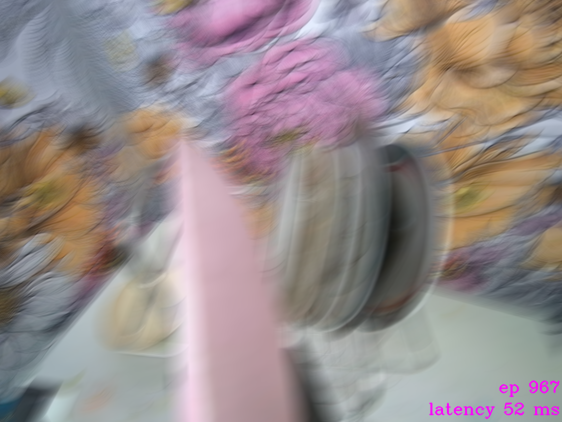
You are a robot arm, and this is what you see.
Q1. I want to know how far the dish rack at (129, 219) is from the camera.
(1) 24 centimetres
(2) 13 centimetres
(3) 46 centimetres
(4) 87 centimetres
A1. 1

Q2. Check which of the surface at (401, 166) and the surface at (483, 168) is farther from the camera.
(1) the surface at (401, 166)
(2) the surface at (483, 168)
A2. 2

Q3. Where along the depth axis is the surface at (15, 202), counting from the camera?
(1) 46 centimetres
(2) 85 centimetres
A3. 1

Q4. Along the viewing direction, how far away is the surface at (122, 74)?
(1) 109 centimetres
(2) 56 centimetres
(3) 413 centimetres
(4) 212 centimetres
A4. 2

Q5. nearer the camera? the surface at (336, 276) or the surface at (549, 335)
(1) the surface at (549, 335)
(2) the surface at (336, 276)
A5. 2

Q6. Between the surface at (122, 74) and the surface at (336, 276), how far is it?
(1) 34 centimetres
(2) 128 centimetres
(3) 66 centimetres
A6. 3

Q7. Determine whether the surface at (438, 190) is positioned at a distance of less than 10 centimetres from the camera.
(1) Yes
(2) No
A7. 2

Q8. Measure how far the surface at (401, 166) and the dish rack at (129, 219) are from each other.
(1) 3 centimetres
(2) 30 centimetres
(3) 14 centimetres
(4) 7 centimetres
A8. 2

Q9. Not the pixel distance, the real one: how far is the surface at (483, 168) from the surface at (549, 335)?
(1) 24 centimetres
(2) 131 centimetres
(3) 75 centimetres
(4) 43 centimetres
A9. 4

